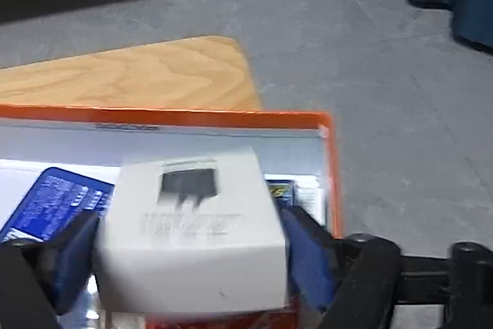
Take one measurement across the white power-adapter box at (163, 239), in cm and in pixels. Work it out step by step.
Actual span ≈ 4.6 cm
Endpoints: (96, 247), (282, 226)
Apparent span = √((282 − 96)² + (247 − 226)²) = 187 px
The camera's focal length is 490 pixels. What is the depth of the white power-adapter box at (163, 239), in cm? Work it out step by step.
Depth = focal length × actual span ÷ apparent span = 490 × 4.6 ÷ 187 = 12.1 cm
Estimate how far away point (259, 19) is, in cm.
115.6
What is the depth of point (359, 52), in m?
1.017
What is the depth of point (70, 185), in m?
0.247
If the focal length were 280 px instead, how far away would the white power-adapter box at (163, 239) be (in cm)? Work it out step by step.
Depth = focal length × actual span ÷ apparent span = 280 × 4.6 ÷ 187 = 6.9 cm
